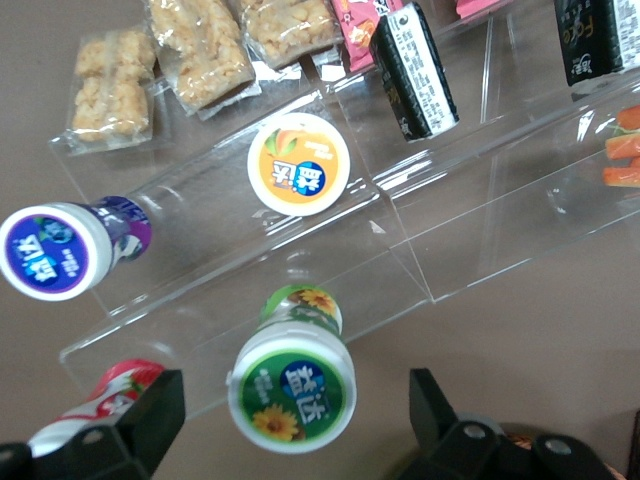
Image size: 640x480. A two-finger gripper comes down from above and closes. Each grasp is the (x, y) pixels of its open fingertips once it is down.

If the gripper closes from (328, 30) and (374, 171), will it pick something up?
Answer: No

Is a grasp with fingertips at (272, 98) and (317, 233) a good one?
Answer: Yes

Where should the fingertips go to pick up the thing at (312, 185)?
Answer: [[300, 227], [302, 102]]

